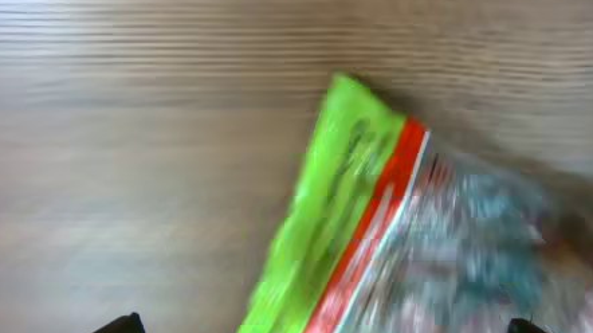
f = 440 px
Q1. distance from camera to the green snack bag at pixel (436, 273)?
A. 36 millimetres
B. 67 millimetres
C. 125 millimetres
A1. C

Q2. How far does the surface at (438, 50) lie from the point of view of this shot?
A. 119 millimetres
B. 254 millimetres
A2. A

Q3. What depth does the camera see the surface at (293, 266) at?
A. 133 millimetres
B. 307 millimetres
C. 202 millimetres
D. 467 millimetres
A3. A

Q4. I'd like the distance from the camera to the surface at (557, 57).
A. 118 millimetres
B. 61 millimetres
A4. A

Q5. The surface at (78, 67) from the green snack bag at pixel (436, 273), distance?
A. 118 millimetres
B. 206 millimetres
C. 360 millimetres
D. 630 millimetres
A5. A

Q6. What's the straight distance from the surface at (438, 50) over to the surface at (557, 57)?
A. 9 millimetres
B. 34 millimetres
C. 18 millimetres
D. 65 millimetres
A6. B

